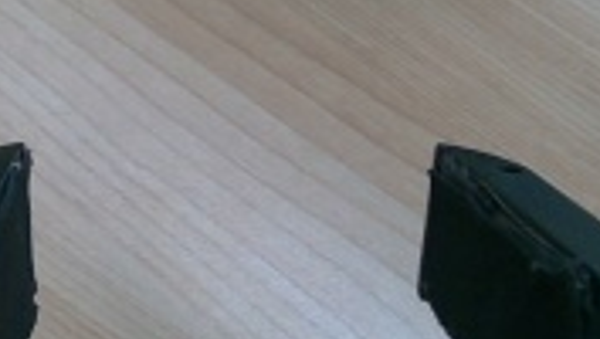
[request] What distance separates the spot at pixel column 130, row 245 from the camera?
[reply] around 0.185 metres
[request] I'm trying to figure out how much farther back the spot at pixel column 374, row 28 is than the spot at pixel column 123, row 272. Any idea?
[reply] around 0.037 metres
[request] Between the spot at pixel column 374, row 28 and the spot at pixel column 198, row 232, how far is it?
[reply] around 0.080 metres
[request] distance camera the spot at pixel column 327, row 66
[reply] around 0.212 metres
